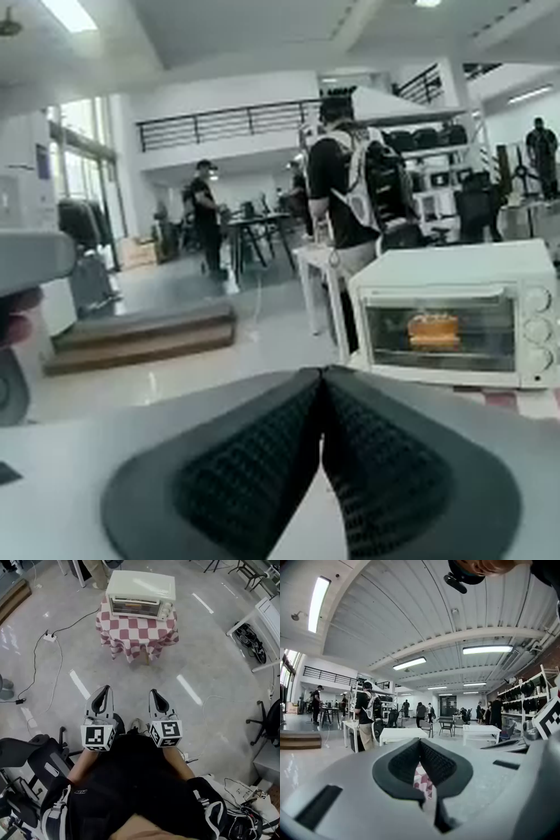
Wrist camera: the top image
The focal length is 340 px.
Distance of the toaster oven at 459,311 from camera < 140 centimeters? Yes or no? Yes.
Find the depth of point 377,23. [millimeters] Roughly 2770 millimeters.
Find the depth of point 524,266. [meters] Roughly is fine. Roughly 0.56 meters.
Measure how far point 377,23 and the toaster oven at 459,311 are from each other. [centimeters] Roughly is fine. Roughly 349 centimeters.
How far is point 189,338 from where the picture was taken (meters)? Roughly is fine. Roughly 3.13 meters.
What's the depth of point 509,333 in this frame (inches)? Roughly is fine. Roughly 23 inches.
